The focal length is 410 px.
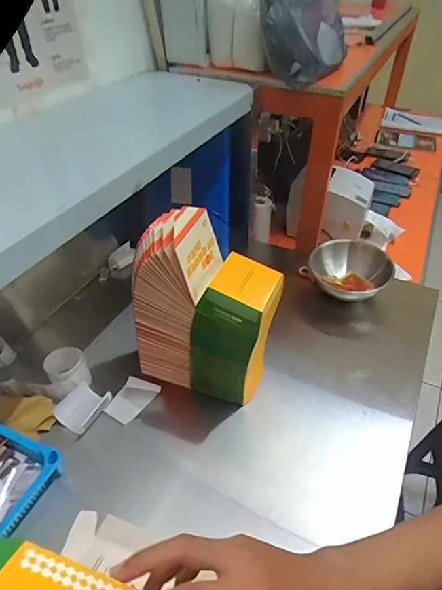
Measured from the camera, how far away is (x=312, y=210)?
1.06 meters

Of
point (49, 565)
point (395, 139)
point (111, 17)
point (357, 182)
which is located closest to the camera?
point (49, 565)

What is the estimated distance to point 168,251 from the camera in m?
0.58

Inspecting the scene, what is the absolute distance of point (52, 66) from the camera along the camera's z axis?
0.79m

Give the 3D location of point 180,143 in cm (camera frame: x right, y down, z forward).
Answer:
(-9.2, -35.3, 97.4)

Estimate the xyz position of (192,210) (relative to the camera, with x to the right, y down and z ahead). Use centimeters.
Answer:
(-4.1, -12.4, 60.6)

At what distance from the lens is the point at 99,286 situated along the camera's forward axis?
1.11 meters

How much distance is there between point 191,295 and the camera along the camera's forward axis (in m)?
0.63

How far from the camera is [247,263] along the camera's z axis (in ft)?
2.15

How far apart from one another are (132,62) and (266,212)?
46.9 cm

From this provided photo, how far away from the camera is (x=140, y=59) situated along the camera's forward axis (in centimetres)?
96.1

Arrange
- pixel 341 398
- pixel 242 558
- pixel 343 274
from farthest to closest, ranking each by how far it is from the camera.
pixel 343 274
pixel 341 398
pixel 242 558

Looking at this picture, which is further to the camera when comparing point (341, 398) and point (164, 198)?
point (164, 198)

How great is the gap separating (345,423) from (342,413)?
20 mm

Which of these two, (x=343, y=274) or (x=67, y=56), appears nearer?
(x=67, y=56)

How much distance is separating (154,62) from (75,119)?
0.27 meters

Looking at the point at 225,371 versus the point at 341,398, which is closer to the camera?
the point at 225,371

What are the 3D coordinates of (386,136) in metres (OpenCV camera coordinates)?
(0.713, -0.681, 1.748)

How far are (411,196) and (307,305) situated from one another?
0.56m

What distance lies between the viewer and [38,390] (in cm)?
75.9

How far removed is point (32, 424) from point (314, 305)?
820 mm

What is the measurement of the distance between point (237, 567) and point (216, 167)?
33.90 inches

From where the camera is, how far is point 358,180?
3.740 feet
